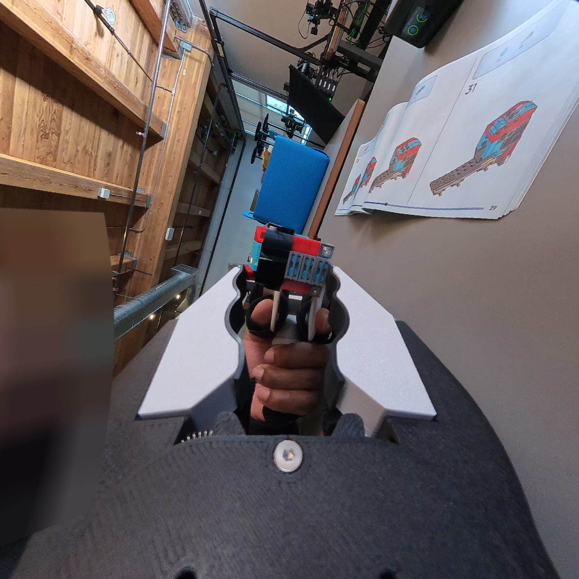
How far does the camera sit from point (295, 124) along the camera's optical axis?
3.01m

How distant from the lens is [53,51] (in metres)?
2.17

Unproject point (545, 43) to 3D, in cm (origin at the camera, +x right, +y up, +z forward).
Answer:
(14.4, 13.8, 13.6)

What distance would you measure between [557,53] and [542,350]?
0.16 metres

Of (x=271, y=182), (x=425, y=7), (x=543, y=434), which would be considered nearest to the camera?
(x=543, y=434)

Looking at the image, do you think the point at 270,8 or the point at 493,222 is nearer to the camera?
the point at 493,222

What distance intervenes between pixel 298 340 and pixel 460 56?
30.3cm

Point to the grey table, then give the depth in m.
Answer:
(454,313), 0.140 m

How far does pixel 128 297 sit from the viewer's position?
15.236ft

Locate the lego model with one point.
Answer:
(305, 266)

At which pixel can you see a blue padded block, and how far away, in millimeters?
[288,181], 1152 millimeters

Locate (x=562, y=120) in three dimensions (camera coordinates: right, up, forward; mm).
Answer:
(129, 80, 115)

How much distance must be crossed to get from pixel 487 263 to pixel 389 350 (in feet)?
0.31

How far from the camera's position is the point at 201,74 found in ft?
13.09

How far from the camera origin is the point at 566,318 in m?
0.09

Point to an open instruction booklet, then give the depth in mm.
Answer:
[454,150], 184 mm

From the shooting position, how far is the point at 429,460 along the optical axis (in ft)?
0.18

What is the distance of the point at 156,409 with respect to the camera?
0.06 metres

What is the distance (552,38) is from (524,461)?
21.4cm

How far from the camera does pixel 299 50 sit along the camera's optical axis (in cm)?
214.2

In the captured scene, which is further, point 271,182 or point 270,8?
point 270,8
